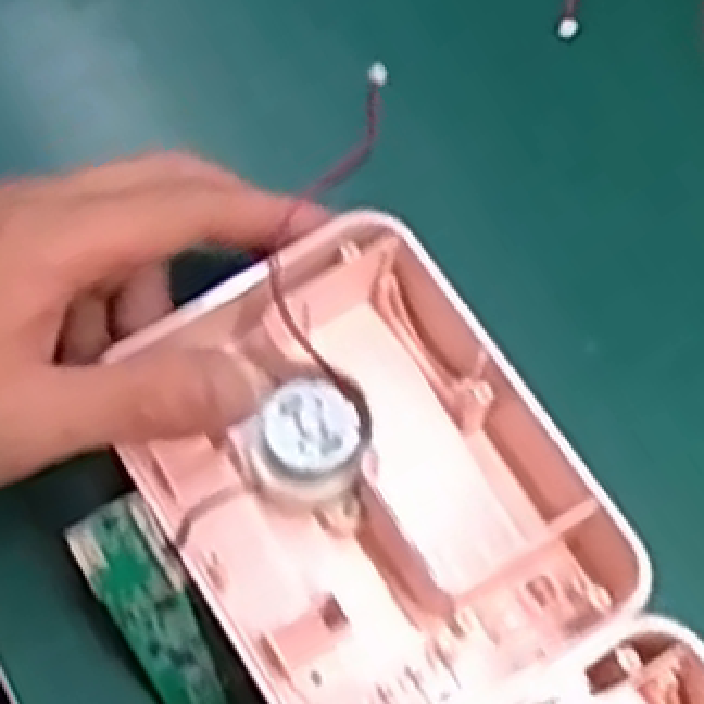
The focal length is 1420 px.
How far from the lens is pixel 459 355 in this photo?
413 mm

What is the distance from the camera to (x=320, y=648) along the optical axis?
38.3cm

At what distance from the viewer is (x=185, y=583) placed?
0.36 metres

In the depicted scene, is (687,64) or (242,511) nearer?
(242,511)

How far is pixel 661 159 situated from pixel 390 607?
167mm

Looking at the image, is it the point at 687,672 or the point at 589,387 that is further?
the point at 589,387

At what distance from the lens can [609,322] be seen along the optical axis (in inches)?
17.39

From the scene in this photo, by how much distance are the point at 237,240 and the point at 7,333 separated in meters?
0.07

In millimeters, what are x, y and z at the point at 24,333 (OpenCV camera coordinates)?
(-82, -5, 353)

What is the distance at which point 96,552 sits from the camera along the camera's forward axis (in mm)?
358

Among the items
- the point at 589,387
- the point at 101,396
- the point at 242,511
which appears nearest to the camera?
the point at 101,396

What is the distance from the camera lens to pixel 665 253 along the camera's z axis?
44.6cm

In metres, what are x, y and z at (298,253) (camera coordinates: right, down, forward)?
(-0.014, -0.027, 0.384)

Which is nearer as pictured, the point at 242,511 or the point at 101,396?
the point at 101,396

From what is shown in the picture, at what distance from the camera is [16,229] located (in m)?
0.36

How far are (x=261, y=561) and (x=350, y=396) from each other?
52mm

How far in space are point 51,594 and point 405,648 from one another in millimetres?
95

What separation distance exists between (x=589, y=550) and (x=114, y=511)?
0.426 feet

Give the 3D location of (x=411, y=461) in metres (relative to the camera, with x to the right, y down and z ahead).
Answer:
(0.016, 0.030, 0.402)

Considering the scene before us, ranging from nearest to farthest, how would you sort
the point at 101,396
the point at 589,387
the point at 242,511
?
1. the point at 101,396
2. the point at 242,511
3. the point at 589,387

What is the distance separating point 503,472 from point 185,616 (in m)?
0.10

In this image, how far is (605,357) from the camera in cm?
44.0

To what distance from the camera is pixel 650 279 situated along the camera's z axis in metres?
0.44
